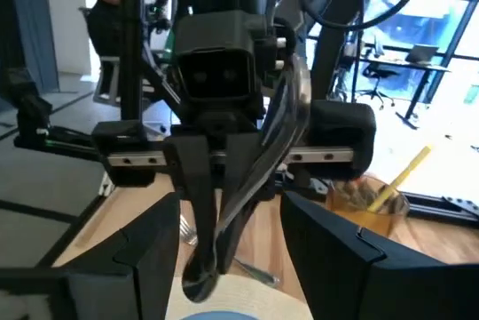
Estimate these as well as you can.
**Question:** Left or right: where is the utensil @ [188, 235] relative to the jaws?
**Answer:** Pretty sure it's left.

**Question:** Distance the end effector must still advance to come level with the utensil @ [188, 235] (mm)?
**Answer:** 296 millimeters forward.

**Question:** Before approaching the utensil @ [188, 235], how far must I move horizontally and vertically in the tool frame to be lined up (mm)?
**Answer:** You'd move 45 millimeters left and 223 millimeters down.

